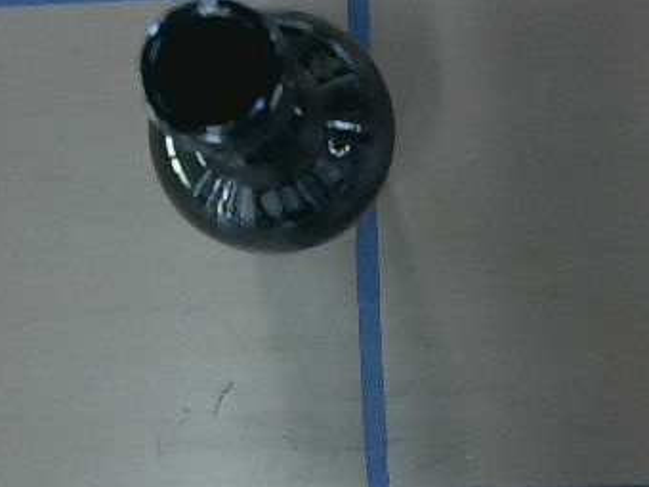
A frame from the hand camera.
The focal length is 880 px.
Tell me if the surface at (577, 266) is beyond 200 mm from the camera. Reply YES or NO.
YES.
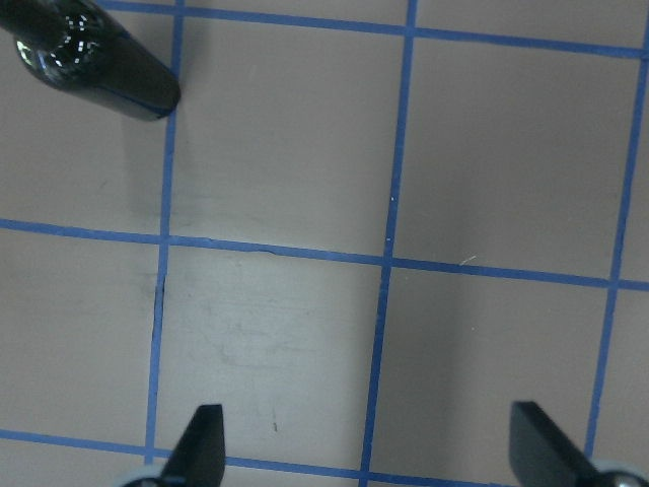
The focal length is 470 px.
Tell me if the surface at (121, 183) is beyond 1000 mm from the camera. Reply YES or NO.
NO.
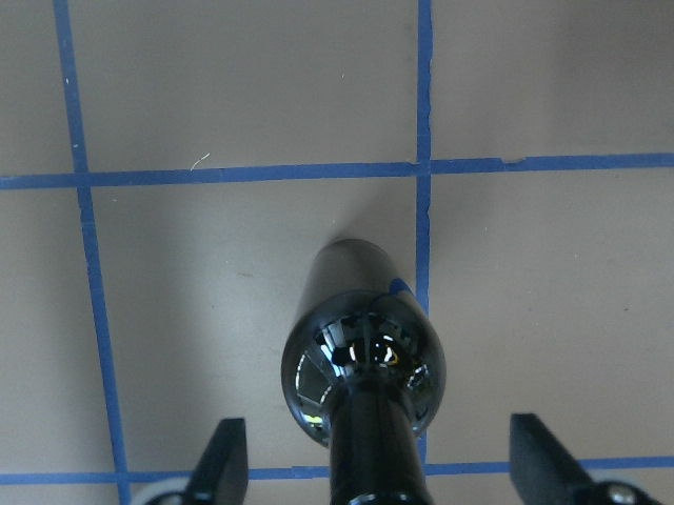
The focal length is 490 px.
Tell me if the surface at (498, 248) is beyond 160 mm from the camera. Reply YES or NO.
YES.
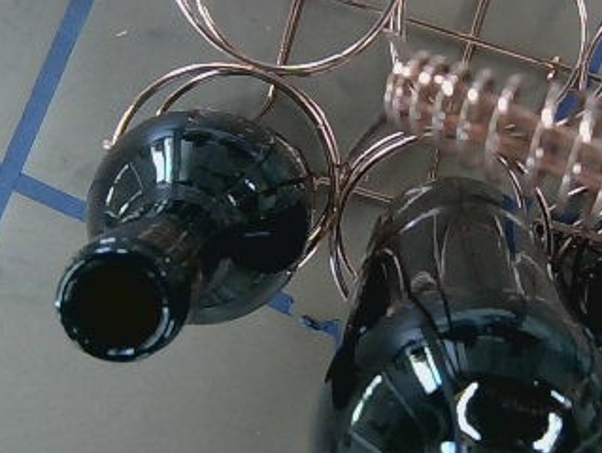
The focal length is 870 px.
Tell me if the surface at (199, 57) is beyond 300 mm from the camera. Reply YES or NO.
YES.
